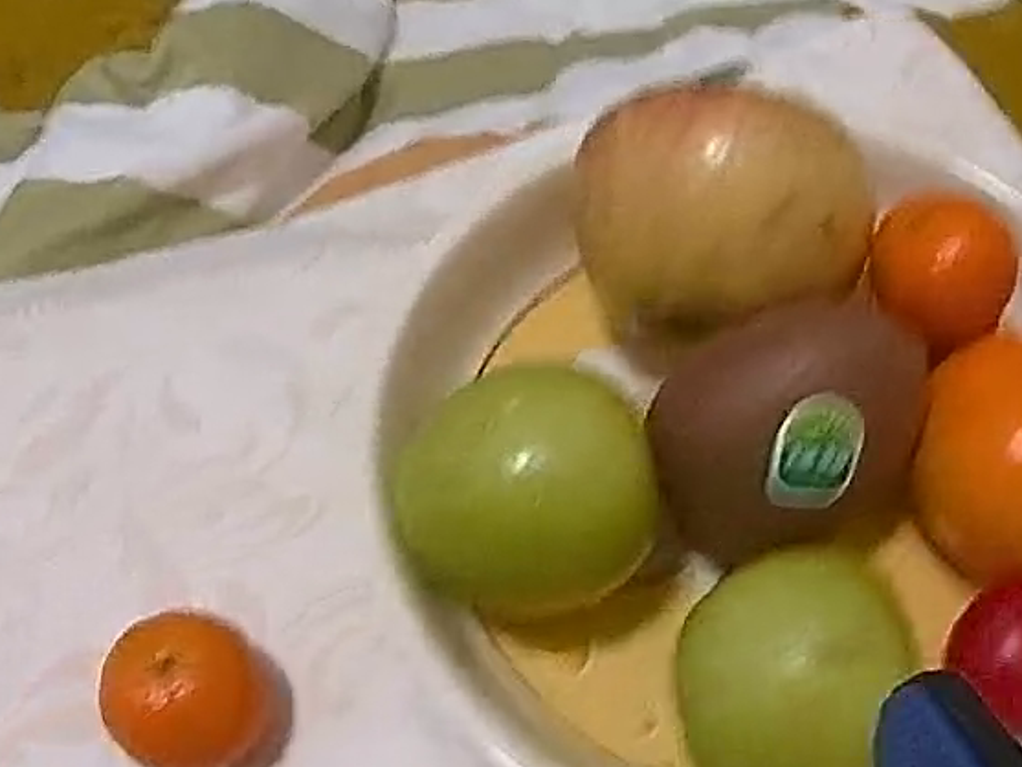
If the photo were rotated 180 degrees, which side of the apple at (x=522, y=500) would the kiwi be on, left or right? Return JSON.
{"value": "left"}
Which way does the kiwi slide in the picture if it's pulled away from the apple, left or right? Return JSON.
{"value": "right"}
